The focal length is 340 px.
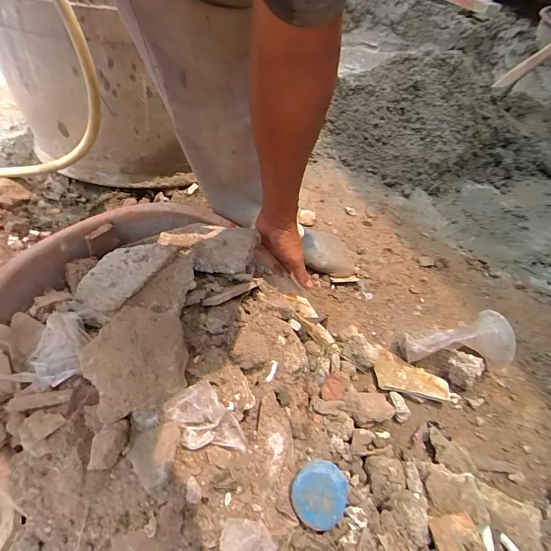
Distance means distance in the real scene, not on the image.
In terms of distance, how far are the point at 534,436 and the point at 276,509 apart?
37.8 centimetres

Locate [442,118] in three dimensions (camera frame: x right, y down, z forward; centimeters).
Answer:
(49.9, -46.8, 100.6)

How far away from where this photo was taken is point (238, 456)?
0.36 metres

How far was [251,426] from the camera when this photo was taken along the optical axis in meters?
0.41

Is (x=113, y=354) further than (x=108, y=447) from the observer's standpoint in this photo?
Yes

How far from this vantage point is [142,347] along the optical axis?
0.36 metres

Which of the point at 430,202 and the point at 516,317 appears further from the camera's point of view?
the point at 430,202

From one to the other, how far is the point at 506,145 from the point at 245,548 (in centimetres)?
125.8

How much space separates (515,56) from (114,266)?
5.394 ft

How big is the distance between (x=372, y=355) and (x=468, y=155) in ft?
2.85

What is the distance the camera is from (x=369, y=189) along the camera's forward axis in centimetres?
91.5

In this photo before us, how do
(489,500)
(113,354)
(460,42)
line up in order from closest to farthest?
(113,354) < (489,500) < (460,42)

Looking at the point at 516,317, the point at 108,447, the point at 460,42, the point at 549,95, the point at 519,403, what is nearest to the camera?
the point at 108,447

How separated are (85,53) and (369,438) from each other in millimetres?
716

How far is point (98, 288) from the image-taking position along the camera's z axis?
0.42 metres

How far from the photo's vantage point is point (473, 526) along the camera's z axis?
1.030 ft

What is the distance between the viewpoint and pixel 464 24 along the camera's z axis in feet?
4.75

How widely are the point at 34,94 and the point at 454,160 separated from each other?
3.492 ft

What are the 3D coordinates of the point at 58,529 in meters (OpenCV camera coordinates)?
(-0.214, 0.251, 0.333)

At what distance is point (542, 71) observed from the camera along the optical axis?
1.35 metres

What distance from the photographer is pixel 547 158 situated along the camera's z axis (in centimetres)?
112.7

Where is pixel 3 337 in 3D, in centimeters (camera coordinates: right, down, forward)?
(-31.8, 7.2, 39.4)

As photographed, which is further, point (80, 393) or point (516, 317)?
point (516, 317)
